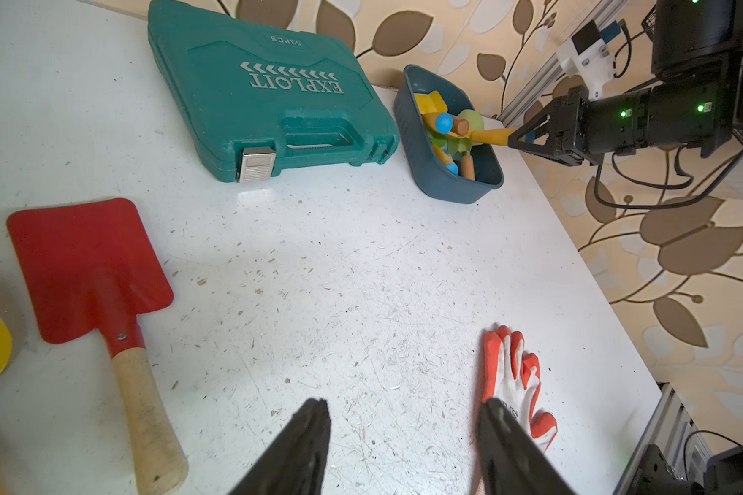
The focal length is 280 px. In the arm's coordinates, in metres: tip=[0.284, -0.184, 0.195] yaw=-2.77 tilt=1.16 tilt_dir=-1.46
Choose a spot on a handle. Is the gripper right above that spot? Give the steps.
Handle: at (161, 465)
Going straight down, the gripper lands at: (284, 445)
Gap right in the image ≈ -0.072 m
Gap up in the image ≈ -0.013 m
Image right, in the arm's axes = (cos(yaw), sin(yaw)) = (cos(-2.77), sin(-2.77)) = (-0.932, -0.363)
Image up, in the arm's axes = (-sin(yaw), cos(yaw)) = (0.363, -0.932)
Move = gap right · image right + gap up · image up = -0.072 · (-0.932, -0.363) + (-0.013) · (0.363, -0.932) = (0.062, 0.038) m
New position = tip + move = (0.284, -0.184) + (0.062, 0.038) = (0.346, -0.146) m
Distance to move = √(0.062² + 0.038²) = 0.073 m
Lined up (within 0.02 m)? 0.073 ≥ 0.02, so no
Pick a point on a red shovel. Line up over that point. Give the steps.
Red shovel: at (88, 261)
Going straight down, the gripper lands at: (284, 445)
Gap right in the image ≈ -0.165 m
Gap up in the image ≈ 0.103 m
Image right, in the arm's axes = (cos(yaw), sin(yaw)) = (cos(-2.77), sin(-2.77)) = (-0.932, -0.363)
Image up, in the arm's axes = (-sin(yaw), cos(yaw)) = (0.363, -0.932)
Move = gap right · image right + gap up · image up = -0.165 · (-0.932, -0.363) + 0.103 · (0.363, -0.932) = (0.191, -0.036) m
New position = tip + move = (0.284, -0.184) + (0.191, -0.036) = (0.475, -0.220) m
Distance to move = √(0.191² + (-0.036)²) = 0.194 m
Already lined up (within 0.02 m)? 0.194 ≥ 0.02, so no
